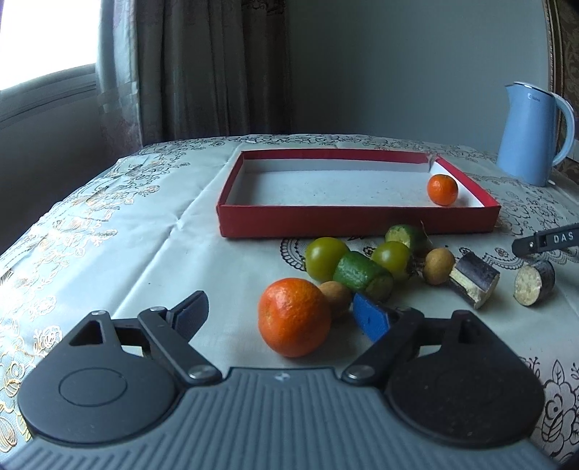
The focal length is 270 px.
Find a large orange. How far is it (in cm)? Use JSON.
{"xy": [294, 319], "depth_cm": 13.2}
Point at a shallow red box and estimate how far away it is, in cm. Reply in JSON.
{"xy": [278, 193], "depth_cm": 33.4}
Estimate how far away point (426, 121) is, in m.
1.003
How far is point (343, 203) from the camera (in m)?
0.309
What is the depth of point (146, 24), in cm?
50.8
